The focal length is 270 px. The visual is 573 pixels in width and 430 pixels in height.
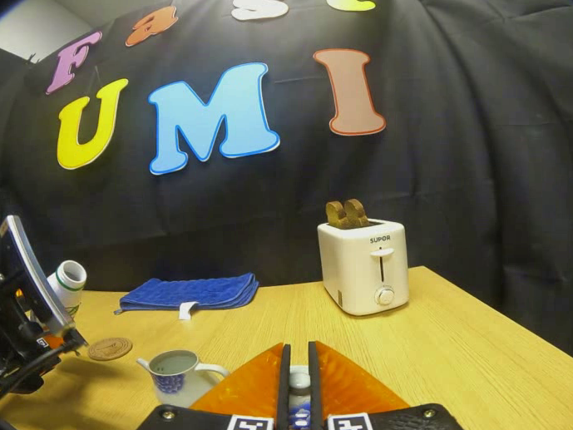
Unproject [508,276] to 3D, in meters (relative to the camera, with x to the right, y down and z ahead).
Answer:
(0.500, 0.147, 0.428)

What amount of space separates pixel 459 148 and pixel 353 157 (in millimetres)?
289

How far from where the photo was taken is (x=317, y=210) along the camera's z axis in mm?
676

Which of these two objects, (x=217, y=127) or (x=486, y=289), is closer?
(x=486, y=289)

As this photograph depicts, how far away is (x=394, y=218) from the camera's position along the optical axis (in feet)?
2.173

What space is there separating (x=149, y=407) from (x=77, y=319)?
1.537 feet

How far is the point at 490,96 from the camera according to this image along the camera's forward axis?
45.3cm

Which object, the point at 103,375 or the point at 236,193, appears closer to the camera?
the point at 103,375

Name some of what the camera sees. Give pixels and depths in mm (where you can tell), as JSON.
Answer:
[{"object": "coaster", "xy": [110, 348], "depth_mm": 334}, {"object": "small teapot lid", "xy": [298, 403]}, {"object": "bottle", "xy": [69, 282]}, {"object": "folded blue cloth", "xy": [190, 293], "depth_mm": 591}, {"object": "white toaster", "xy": [362, 266], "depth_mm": 405}, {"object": "wooden table", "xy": [463, 358], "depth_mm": 216}]

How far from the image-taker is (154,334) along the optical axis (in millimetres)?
415

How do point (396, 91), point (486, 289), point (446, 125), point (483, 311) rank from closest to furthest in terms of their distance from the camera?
point (483, 311) < point (486, 289) < point (446, 125) < point (396, 91)

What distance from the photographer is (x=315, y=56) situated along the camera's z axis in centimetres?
65.0

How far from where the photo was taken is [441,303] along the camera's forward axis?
0.385 metres

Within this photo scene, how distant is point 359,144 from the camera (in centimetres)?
66.3

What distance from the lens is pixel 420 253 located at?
0.645 meters

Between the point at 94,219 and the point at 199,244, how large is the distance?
0.385m

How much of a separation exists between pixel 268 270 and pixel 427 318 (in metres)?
0.436

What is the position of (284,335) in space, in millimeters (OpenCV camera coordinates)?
(-5, 221, 390)
